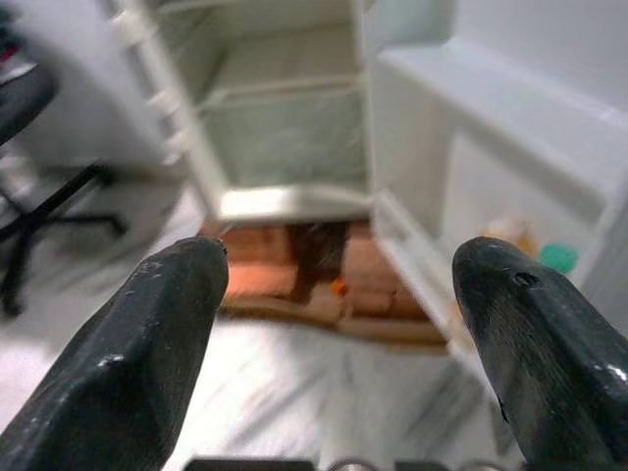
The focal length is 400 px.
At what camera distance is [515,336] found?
0.238ft

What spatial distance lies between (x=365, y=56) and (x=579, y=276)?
33.1 centimetres

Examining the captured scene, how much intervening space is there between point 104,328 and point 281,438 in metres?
0.828

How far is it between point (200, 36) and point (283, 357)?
728 mm

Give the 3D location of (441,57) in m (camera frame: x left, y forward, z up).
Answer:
(-0.136, 0.422, 0.195)

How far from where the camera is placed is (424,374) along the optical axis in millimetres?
837

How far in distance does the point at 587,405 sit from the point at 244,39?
1006 millimetres

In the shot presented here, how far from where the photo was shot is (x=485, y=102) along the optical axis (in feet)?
1.151

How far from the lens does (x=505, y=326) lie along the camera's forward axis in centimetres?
7.6

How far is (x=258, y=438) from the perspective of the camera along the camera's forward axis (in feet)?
2.606

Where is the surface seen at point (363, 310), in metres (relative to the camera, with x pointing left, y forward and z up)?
(-0.105, 0.869, -0.165)

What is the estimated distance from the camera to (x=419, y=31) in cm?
43.5

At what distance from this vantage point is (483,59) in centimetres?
37.7

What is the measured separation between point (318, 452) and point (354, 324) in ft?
0.873

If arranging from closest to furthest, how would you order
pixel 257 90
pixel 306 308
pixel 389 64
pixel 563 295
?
pixel 563 295
pixel 389 64
pixel 257 90
pixel 306 308

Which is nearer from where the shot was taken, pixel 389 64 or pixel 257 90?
pixel 389 64

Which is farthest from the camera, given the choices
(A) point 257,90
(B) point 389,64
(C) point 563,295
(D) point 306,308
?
(D) point 306,308

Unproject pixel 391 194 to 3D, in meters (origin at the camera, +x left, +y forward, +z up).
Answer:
(-0.117, 0.613, 0.065)

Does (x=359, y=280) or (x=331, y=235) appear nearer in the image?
(x=359, y=280)

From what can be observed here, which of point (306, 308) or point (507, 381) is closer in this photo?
point (507, 381)

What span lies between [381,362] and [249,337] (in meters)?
0.318

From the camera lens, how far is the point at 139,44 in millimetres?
621

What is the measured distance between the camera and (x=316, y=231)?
1053 millimetres
